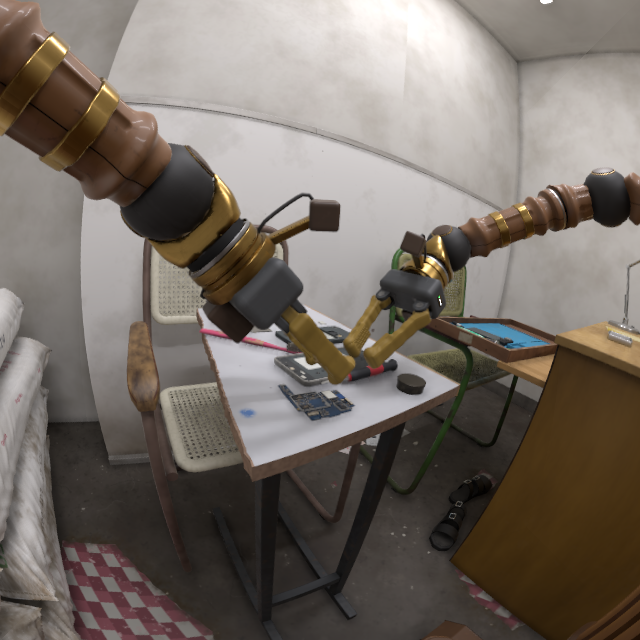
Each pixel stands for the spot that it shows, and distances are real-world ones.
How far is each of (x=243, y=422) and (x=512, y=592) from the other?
3.016 feet

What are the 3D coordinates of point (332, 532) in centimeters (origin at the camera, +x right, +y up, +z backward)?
(4.0, -67.9, -81.7)

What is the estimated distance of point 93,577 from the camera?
0.45m

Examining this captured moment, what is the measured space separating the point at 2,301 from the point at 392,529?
54.12 inches

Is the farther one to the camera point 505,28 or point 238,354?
point 505,28

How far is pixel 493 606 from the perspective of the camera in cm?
49.9

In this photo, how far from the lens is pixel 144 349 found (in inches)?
20.01

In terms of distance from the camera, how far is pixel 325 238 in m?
1.11

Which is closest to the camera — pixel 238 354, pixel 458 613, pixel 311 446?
pixel 311 446

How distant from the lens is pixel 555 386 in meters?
0.51

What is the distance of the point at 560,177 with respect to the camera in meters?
1.41

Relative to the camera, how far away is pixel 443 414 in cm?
163.0

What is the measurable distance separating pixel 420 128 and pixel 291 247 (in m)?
0.85

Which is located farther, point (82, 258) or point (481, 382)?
point (481, 382)

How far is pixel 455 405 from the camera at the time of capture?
2.905 ft

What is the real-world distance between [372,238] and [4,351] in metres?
1.29

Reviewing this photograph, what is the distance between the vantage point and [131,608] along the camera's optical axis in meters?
0.41

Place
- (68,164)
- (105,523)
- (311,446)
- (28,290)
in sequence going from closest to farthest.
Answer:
(68,164) → (311,446) → (105,523) → (28,290)

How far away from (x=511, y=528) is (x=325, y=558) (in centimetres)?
53.0

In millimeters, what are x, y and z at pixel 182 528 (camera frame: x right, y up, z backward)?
(-424, -643, -726)

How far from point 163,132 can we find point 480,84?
1774 mm

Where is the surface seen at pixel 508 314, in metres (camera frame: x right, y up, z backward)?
(1.321, 0.039, -1.870)

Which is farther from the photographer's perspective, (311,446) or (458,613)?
(458,613)
